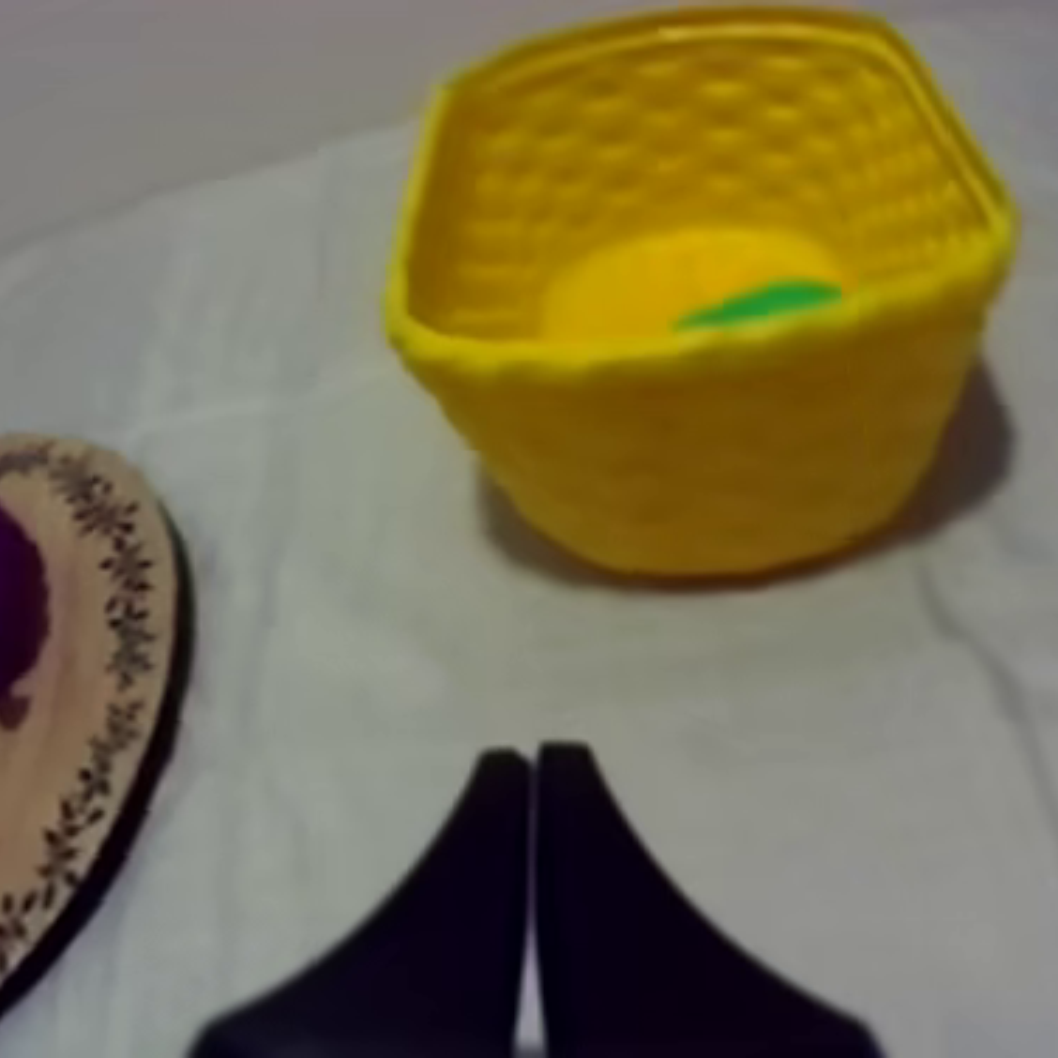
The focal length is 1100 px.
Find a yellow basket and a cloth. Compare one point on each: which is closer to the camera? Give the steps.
Yellow basket: at (685, 156), depth ≈ 44.6 cm
Cloth: at (1045, 766), depth ≈ 27.8 cm
Depths: 27.8 < 44.6
Answer: cloth
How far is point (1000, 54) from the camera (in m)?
0.55
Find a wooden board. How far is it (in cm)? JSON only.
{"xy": [26, 783], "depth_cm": 33.3}
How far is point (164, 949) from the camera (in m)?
0.29
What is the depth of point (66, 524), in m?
0.42
